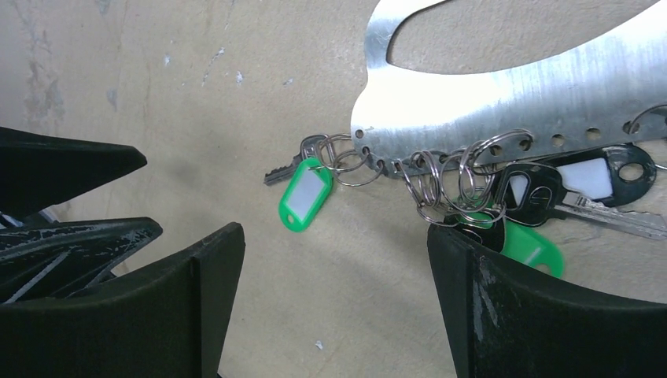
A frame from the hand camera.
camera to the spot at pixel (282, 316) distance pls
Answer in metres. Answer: It's about 0.22 metres away.
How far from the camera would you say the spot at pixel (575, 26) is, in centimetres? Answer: The spot at pixel (575, 26) sits about 11 centimetres away.
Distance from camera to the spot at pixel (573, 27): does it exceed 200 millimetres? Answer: No
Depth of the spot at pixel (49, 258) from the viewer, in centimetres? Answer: I'd estimate 14 centimetres.
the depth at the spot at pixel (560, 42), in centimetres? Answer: 11 centimetres or so.
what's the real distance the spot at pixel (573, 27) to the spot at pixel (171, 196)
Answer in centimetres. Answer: ~26 centimetres
